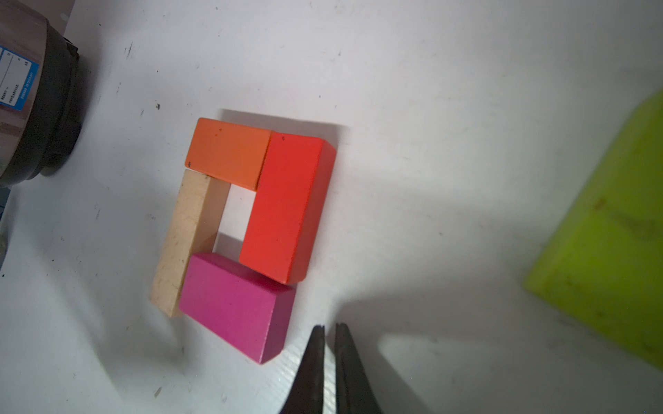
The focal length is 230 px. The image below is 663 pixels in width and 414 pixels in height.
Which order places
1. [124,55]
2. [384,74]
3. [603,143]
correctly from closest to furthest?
[603,143] → [384,74] → [124,55]

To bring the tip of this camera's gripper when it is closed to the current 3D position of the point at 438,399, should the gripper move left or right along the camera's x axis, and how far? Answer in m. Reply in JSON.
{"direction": "right", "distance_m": 0.037}

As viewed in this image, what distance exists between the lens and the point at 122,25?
0.244 metres

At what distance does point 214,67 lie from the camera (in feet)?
0.532

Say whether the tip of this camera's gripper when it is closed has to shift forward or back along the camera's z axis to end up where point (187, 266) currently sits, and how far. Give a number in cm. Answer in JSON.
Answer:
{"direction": "forward", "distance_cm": 3.4}

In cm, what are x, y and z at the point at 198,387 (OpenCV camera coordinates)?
(-7.3, 9.5, 13.0)

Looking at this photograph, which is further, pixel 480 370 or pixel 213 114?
pixel 213 114

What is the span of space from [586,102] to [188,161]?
179mm

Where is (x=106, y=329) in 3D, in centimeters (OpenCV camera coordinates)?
(-16.9, 8.9, 17.6)

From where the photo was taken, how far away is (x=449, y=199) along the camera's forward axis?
0.088 metres

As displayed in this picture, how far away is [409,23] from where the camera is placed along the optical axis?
104 millimetres

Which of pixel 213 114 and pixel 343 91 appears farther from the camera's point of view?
pixel 213 114

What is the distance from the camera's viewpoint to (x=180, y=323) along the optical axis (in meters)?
0.143

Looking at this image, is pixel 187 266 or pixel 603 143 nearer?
pixel 603 143

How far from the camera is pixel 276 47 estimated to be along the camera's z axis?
138 mm

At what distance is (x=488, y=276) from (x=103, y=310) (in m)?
0.259

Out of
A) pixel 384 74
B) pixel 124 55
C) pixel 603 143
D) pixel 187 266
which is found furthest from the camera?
pixel 124 55

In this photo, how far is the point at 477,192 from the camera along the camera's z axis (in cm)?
8.5

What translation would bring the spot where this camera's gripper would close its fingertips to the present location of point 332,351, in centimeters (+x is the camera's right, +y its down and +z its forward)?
(0.1, 0.8, 0.5)

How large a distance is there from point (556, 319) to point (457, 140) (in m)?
0.062

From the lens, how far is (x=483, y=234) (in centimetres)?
8.2

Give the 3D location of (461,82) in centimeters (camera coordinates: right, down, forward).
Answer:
(5.2, -4.5, 9.2)

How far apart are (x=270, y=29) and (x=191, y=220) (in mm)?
117

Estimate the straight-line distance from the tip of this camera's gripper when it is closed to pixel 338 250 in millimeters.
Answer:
33

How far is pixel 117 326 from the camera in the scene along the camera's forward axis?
17.0 centimetres

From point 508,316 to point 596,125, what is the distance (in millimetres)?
63
